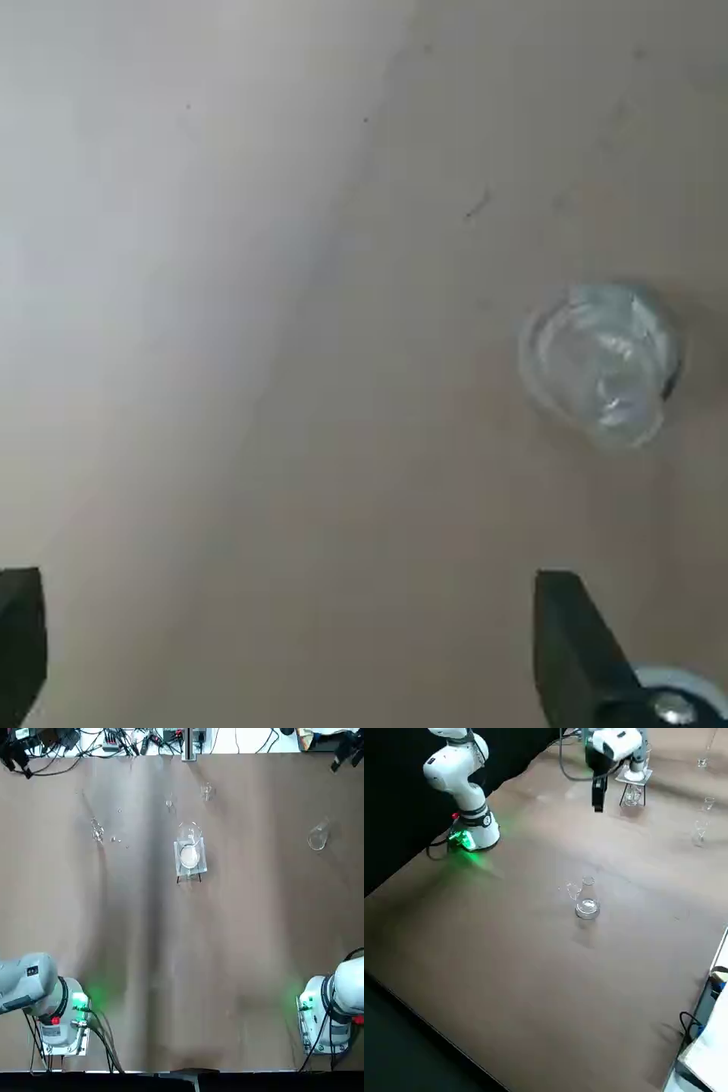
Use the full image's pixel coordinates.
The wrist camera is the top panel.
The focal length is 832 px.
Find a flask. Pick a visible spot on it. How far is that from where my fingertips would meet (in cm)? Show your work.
Where the fingertips would meet: at (295, 579), depth ≈ 15.6 cm
Flask: at (603, 360), depth ≈ 49.6 cm
Forward = object depth - fingertip depth = 49.6 - 15.6 = 34.0 cm
Right of the fingertips ≈ 16.5 cm
Down from the fingertips ≈ -1.1 cm
Distance = √(forward² + right² + down²) = √(34.0² + 16.5² + (-1.1)²) = 37.8 cm
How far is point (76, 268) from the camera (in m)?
0.560
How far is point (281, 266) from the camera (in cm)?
53.2
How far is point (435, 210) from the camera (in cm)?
51.0
